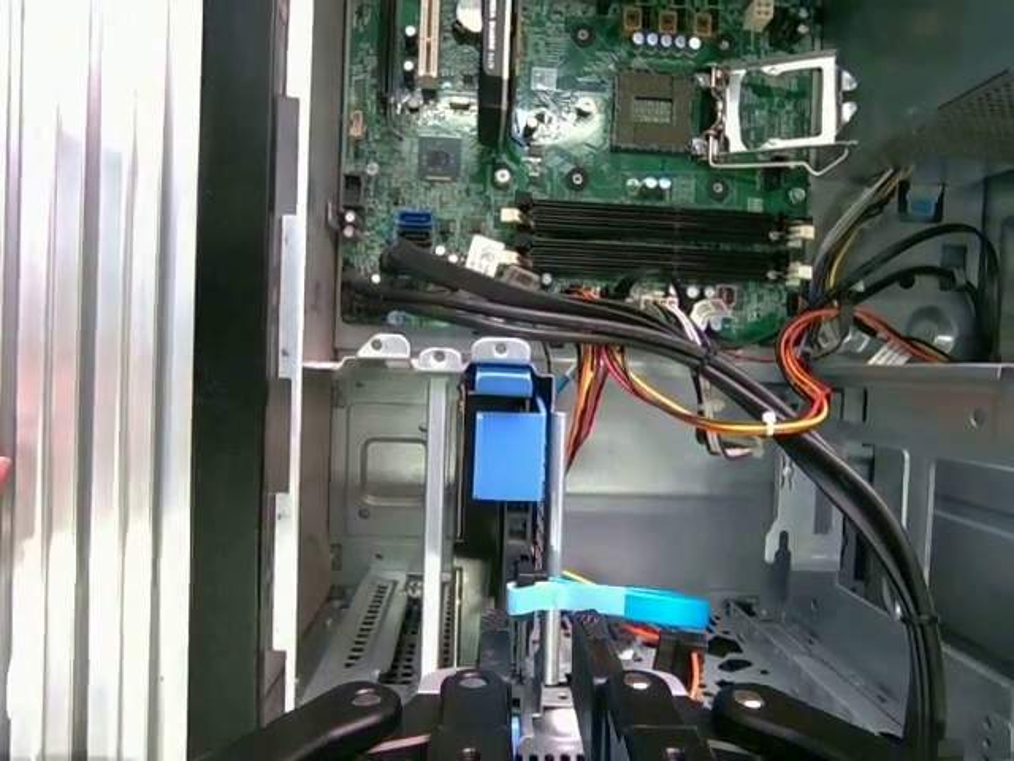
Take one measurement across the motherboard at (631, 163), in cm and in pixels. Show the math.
True span ≈ 24.4 cm
Endpoints: (342, 152), (807, 171)
Span in the image = √((807 - 342)² + (171 - 152)²) = 465 px
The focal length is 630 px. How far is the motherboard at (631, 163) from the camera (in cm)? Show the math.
Depth = focal length × true span / span in the image = 630 × 24.4 / 465 = 33.1 cm
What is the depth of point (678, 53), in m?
0.325
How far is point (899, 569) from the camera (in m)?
0.224
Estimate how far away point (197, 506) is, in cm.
16.4
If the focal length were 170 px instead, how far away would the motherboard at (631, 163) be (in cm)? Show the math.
Depth = focal length × true span / span in the image = 170 × 24.4 / 465 = 8.9 cm
